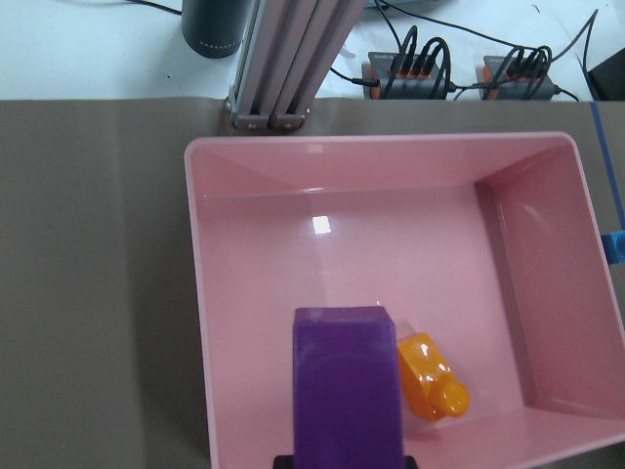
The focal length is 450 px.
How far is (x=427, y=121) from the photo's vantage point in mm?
471

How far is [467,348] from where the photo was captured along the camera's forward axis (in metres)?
0.427

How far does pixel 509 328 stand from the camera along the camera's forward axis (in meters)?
0.444

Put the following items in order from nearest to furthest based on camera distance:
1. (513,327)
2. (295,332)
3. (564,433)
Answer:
(295,332)
(564,433)
(513,327)

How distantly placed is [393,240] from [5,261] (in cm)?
31.9

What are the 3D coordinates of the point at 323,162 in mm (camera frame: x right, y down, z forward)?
(8, -58, 355)

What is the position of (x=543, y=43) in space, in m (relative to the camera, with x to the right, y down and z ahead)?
(0.351, -0.295, 0.690)

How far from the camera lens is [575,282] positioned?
15.42 inches

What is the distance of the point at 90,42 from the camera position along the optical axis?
50.0 centimetres

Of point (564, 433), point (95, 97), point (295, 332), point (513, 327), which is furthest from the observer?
point (95, 97)

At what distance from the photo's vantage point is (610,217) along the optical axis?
51.5cm

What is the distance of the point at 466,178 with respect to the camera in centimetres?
45.0

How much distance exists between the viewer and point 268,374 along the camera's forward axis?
0.371 metres

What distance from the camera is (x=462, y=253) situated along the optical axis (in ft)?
1.468

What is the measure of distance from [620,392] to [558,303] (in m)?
0.084

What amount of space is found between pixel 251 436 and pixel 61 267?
0.197 metres

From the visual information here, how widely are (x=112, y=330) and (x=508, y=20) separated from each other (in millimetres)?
684

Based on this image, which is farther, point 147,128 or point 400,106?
point 400,106

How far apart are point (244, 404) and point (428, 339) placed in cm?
16.4

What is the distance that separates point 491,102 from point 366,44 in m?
0.193

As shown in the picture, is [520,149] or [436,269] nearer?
[520,149]

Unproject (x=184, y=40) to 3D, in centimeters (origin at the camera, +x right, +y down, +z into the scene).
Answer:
(-15.0, -22.9, 52.9)

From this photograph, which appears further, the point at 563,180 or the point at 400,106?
the point at 400,106
